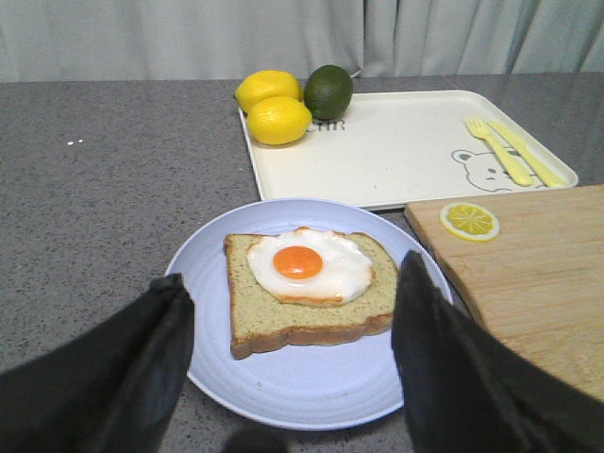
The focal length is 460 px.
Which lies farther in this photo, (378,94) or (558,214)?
(378,94)

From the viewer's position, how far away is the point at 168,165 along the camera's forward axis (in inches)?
21.16

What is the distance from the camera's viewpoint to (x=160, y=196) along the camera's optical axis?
0.49 metres

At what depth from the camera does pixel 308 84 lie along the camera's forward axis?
625 mm

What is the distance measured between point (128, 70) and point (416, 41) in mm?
459

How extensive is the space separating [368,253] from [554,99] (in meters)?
0.54

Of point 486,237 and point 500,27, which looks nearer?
point 486,237

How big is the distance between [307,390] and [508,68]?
739mm

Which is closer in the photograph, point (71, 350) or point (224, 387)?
point (71, 350)

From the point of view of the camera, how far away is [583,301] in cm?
38.8

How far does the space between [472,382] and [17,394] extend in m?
0.07

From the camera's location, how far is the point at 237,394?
0.31 meters

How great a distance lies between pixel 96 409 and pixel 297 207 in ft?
1.25

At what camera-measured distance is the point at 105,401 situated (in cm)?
7.2

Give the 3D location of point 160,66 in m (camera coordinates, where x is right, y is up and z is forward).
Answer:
(-0.216, 0.211, 0.708)

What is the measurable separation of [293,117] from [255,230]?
184 millimetres

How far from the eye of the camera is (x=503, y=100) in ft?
2.44

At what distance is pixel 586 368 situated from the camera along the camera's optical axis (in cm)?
33.7

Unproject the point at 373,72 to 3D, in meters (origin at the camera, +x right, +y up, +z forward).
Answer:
(0.119, 0.226, 0.786)

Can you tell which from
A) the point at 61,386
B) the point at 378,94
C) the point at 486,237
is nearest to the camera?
the point at 61,386

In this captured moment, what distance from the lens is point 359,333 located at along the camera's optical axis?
0.35 metres

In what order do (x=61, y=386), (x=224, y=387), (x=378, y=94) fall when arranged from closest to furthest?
(x=61, y=386) < (x=224, y=387) < (x=378, y=94)

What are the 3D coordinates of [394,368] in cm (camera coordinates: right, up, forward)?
(6.7, -12.0, 34.2)
